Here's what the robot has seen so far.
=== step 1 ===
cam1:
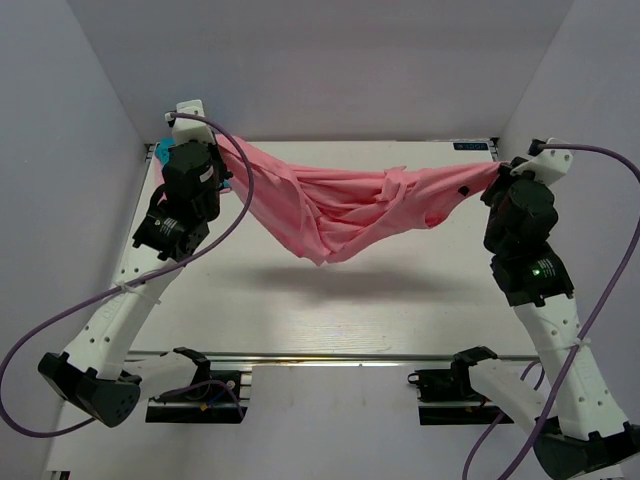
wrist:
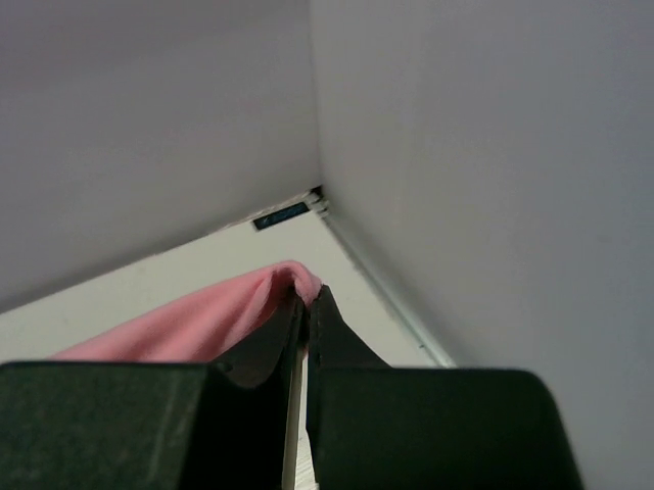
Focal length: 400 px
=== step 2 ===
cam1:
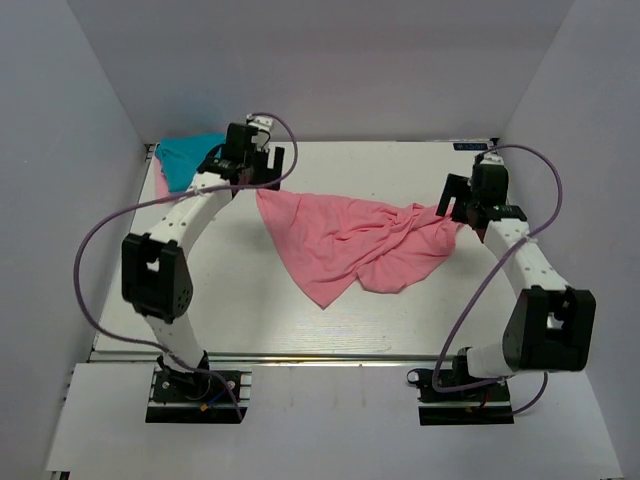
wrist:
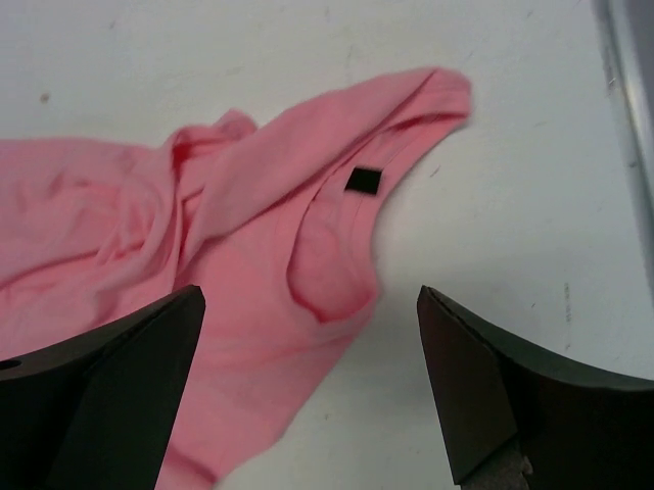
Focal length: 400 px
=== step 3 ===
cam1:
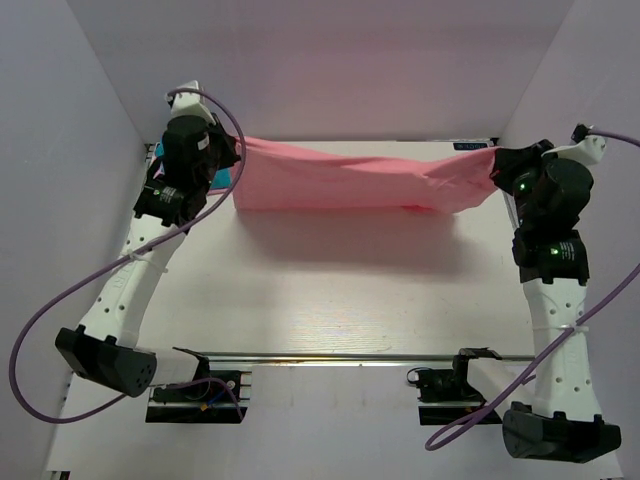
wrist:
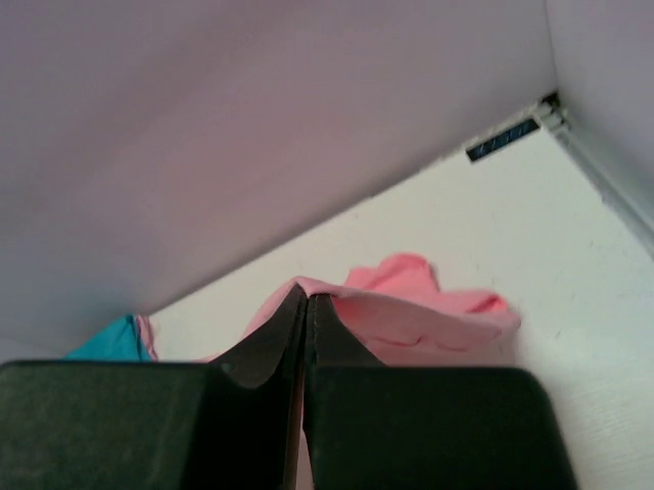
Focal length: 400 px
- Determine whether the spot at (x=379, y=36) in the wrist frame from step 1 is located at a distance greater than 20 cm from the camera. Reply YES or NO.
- YES
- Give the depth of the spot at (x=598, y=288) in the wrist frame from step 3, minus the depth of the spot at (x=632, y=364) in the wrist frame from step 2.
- 18.2 cm
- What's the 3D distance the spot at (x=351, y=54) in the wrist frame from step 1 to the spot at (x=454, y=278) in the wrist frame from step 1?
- 31.8 cm
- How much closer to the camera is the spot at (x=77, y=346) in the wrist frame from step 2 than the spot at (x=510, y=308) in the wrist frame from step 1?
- 34.6 cm
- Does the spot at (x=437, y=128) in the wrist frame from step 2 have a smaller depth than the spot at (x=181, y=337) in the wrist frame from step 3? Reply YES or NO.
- YES
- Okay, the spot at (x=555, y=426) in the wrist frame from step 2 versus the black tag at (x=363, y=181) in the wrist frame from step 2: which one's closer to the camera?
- The spot at (x=555, y=426) in the wrist frame from step 2
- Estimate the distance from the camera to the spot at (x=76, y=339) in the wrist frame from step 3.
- 93.6 cm
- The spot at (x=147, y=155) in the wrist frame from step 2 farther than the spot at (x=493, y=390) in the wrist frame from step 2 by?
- 20.1 cm
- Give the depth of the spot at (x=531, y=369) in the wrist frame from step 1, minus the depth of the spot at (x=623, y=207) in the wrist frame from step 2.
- 17.3 cm
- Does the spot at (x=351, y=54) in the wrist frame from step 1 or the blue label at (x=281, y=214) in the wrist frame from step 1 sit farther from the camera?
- The blue label at (x=281, y=214) in the wrist frame from step 1
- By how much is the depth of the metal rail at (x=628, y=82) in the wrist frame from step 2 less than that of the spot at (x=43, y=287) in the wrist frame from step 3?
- 51.8 cm
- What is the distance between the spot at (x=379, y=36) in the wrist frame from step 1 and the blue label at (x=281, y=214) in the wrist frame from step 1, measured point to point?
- 38.5 cm
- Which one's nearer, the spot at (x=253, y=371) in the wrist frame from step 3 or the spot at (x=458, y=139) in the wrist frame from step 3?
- The spot at (x=253, y=371) in the wrist frame from step 3
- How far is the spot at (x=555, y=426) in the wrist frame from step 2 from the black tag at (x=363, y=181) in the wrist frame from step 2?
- 19.4 cm
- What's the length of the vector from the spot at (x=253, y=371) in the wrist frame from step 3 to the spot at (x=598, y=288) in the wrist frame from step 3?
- 49.7 cm
